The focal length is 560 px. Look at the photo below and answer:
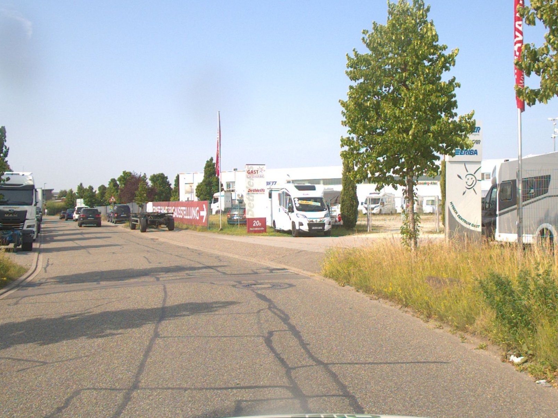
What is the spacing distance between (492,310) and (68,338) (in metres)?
5.21

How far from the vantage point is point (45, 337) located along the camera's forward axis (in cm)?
737

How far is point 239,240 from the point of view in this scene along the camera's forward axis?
2892cm

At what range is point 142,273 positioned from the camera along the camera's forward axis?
1477cm

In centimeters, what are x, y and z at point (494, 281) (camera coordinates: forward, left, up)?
(606, -235, -76)

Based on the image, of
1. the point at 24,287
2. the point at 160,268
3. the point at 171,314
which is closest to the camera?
the point at 171,314

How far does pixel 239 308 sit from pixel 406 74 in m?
5.62

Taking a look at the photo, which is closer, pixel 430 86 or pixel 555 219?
pixel 430 86

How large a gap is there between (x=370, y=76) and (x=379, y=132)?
1.13 metres

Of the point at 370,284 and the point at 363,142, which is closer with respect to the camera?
the point at 370,284

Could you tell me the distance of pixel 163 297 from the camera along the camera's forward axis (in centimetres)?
1036

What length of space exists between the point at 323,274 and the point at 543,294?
26.5 feet

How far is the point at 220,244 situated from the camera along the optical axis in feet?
89.3

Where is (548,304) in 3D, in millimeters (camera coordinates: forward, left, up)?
(5453, -2660, -899)

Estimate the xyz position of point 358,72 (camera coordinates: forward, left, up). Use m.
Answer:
(11.67, -1.66, 2.71)

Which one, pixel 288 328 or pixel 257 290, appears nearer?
pixel 288 328

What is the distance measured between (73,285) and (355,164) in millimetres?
6856

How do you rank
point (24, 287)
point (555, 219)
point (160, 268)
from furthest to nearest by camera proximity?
point (160, 268), point (555, 219), point (24, 287)

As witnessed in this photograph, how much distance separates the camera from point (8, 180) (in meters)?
13.5

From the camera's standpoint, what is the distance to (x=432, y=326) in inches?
292

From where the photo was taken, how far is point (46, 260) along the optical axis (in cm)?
2138

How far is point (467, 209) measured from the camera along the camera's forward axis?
1728 centimetres

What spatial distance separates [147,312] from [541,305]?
18.7ft
